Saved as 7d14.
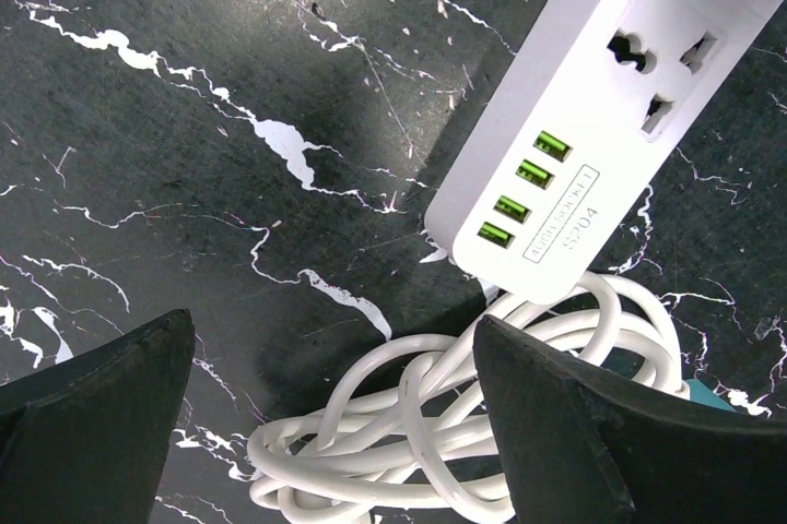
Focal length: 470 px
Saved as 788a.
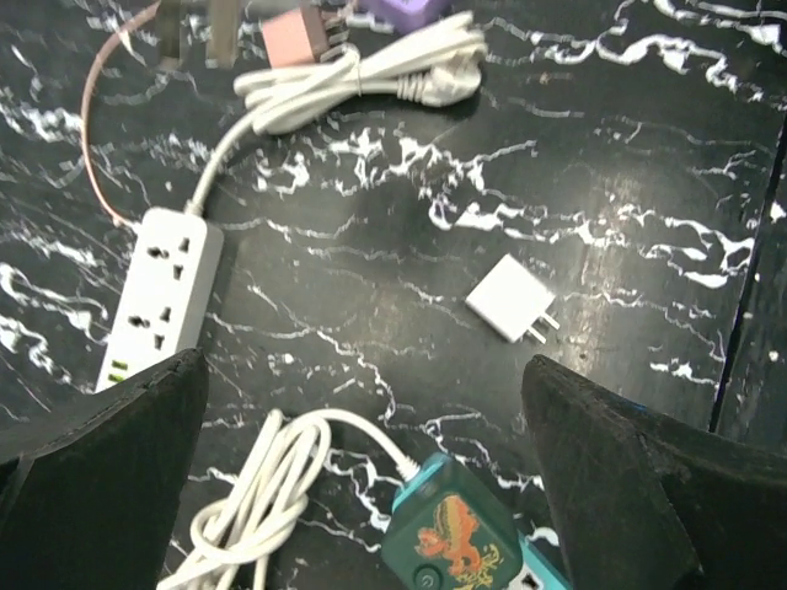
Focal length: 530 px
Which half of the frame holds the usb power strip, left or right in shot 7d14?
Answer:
Right
